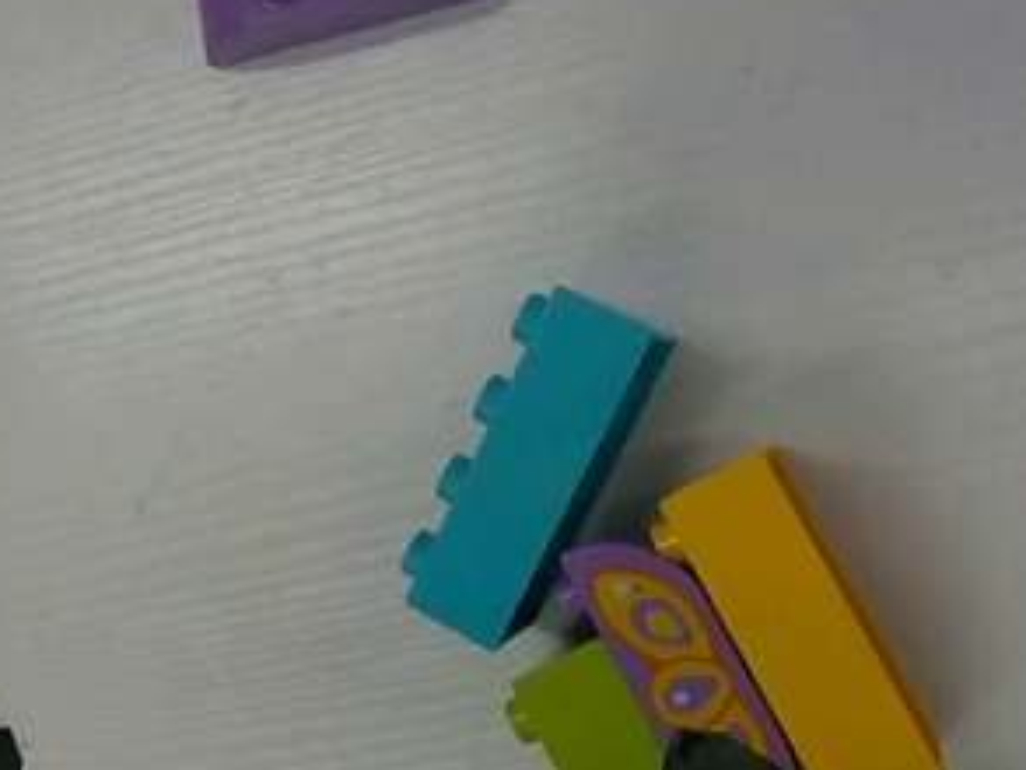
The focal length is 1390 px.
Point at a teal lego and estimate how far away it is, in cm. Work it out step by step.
Position in the image: (562, 414)
Edges: (449, 625), (607, 309)
Size in pixels = sqrt((607 - 449)**2 + (625 - 309)**2) = 353 px
Actual size ~ 6.2 cm
Depth = focal length * actual size / size in pixels = 1390 * 6.2 / 353 = 24.4 cm
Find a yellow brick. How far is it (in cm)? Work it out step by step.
Position in the image: (856, 726)
Edges: (753, 671), (862, 609)
Size in pixels = sqrt((862 - 753)**2 + (671 - 609)**2) = 125 px
Actual size ~ 2.0 cm
Depth = focal length * actual size / size in pixels = 1390 * 2.0 / 125 = 22.2 cm
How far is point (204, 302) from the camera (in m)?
0.292
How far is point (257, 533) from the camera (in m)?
0.294
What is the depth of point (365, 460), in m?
0.283
